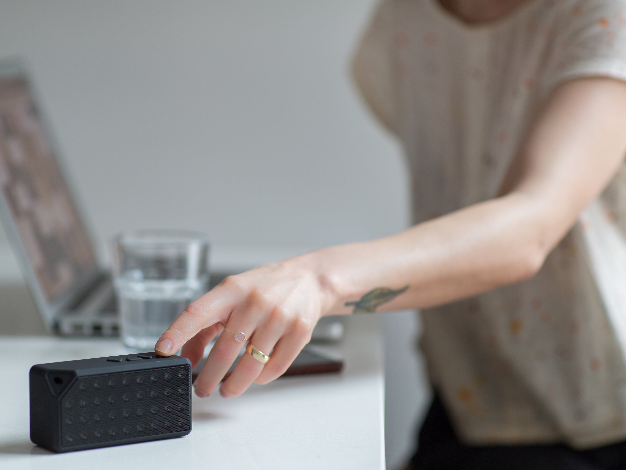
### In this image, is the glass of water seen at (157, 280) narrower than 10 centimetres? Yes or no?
Yes

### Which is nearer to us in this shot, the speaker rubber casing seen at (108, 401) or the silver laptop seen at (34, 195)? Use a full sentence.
In the comparison between the speaker rubber casing seen at (108, 401) and the silver laptop seen at (34, 195), the closer to the camera is the speaker rubber casing.

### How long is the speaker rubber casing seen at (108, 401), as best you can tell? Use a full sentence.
Physically, the speaker rubber casing seen at (108, 401) is about 9.9 centimetres in length.

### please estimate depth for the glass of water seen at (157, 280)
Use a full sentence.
From where the picture was taken, the glass of water seen at (157, 280) is about 89.3 centimetres away.

